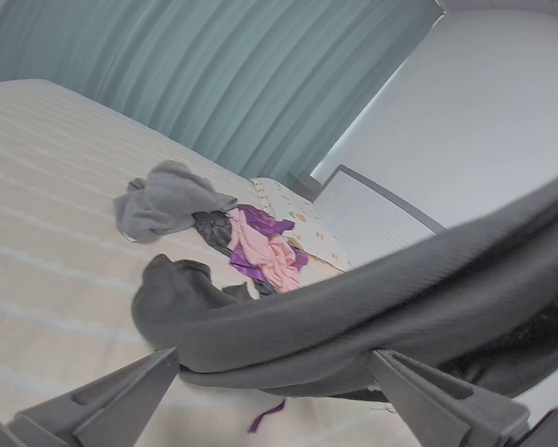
In camera coordinates, the spot at (345,423) has a depth of 25 centimetres.
Seen from the camera, the spot at (182,235) lies at a depth of 44 centimetres.
The spot at (345,423) lies at a distance from the spot at (393,338) of about 34 centimetres.
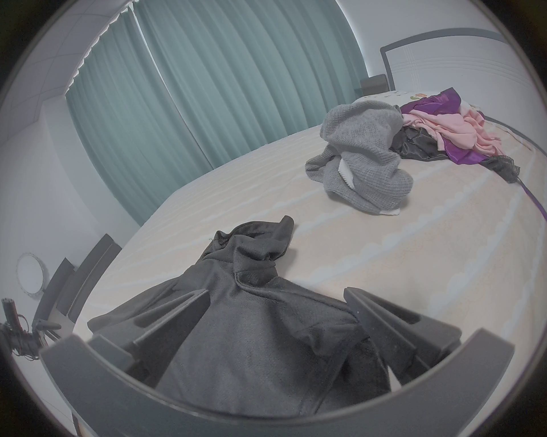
In camera coordinates, the spot at (225,286) has a depth of 15 centimetres.
Seen from the camera, the spot at (245,175) lies at a depth of 51 centimetres.
The spot at (170,177) lies at a distance from the spot at (245,175) of about 144 centimetres.
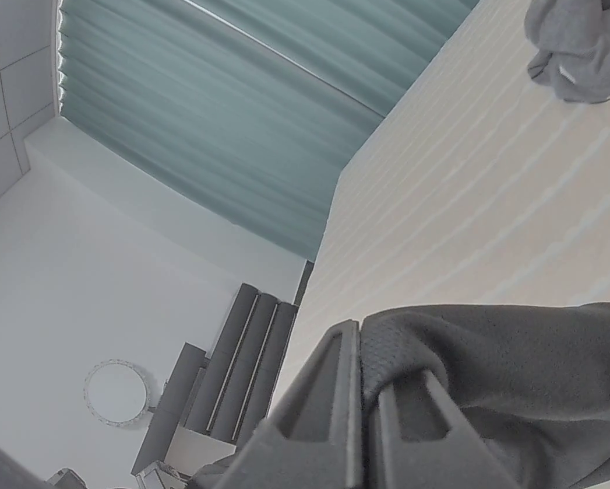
In camera coordinates, the spot at (375,203) has a depth of 94 centimetres.
Seen from the camera, the spot at (561,206) lies at a depth of 30 centimetres.
The spot at (603,174) lies at a distance from the spot at (375,203) of about 71 centimetres.
